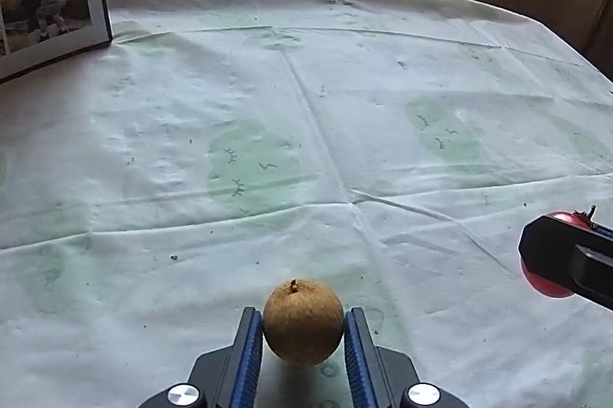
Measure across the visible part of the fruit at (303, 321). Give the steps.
Physical span ~ 2.8 cm
Edge pixels: (303, 279), (303, 366)
Apparent span = 366 - 279 = 87 px
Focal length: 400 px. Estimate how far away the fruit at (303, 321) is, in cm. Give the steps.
Depth = focal length * physical span / apparent span = 400 * 2.8 / 87 = 12.9 cm
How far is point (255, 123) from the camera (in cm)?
21.1
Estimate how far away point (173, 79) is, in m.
0.233
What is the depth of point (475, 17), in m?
0.414
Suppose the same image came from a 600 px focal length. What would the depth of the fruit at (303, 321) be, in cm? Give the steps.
Depth = focal length * physical span / apparent span = 600 * 2.8 / 87 = 19.3 cm
